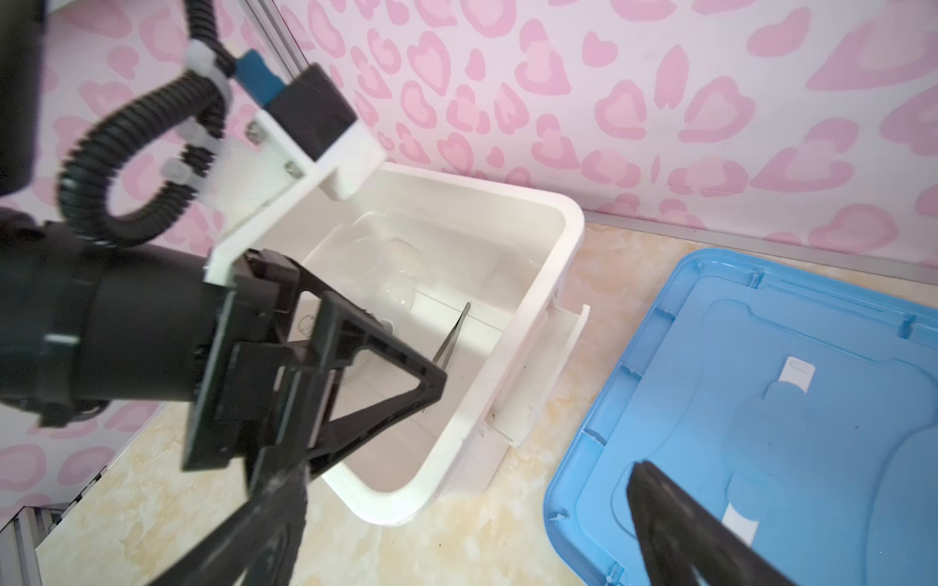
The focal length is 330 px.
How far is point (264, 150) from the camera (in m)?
0.12
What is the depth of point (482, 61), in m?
0.42
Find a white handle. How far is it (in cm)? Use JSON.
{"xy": [513, 416], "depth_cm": 19.8}
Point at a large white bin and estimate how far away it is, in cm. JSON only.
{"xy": [437, 450], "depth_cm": 17.4}
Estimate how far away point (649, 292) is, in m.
0.37
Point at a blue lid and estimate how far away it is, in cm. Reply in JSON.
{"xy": [770, 389], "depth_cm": 28.5}
